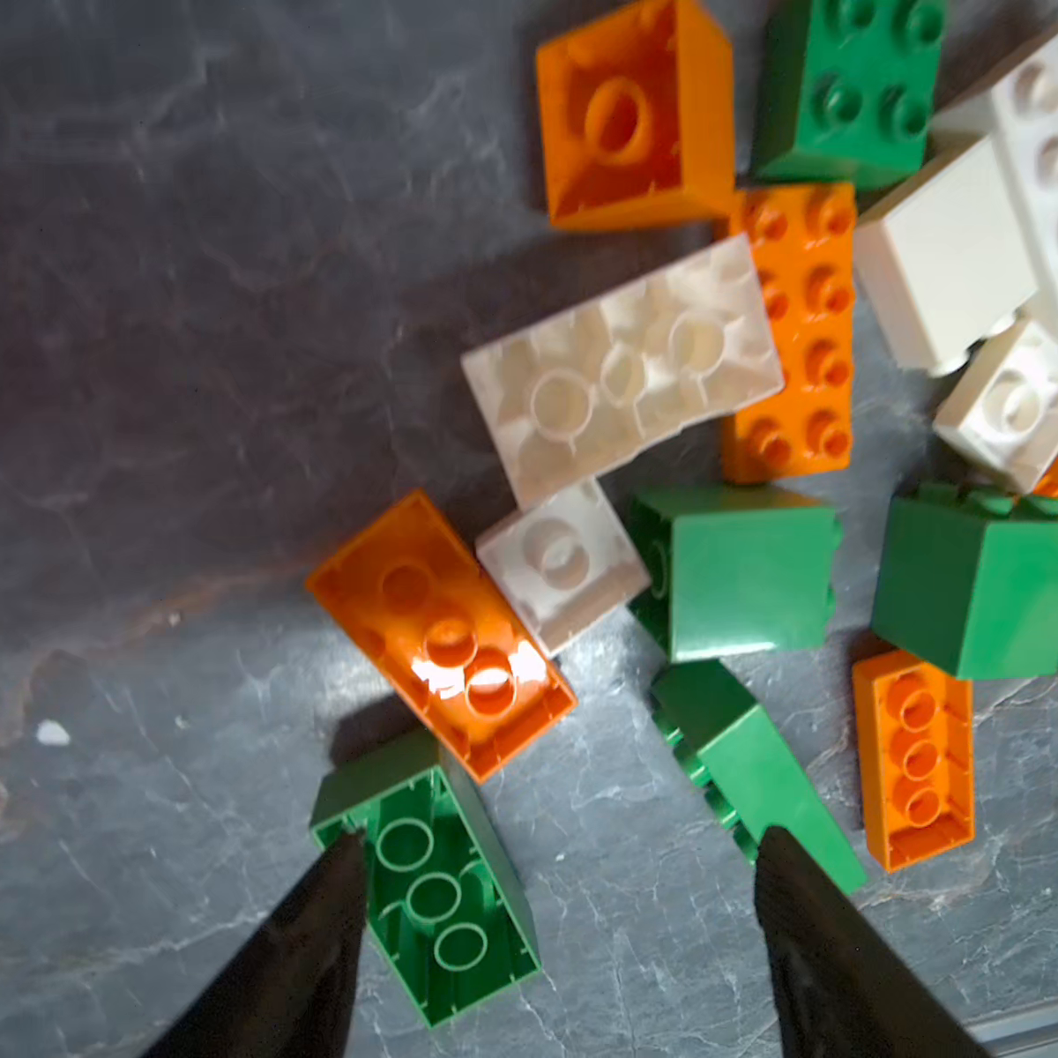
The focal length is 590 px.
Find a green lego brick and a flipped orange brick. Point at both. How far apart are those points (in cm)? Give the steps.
Green lego brick: at (447, 901), depth ≈ 14.4 cm
Flipped orange brick: at (635, 78), depth ≈ 11.5 cm
Offset across the image ≈ 17.2 cm
Depth offset = 14.4 - 11.5 = 2.9 cm
Straight-line distance = sqrt(offset across the image^2 + depth offset^2) = sqrt(17.2^2 + 2.9^2) = 17.4 cm
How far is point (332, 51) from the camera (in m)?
0.121
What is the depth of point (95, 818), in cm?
14.5
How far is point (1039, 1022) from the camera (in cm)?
23.6
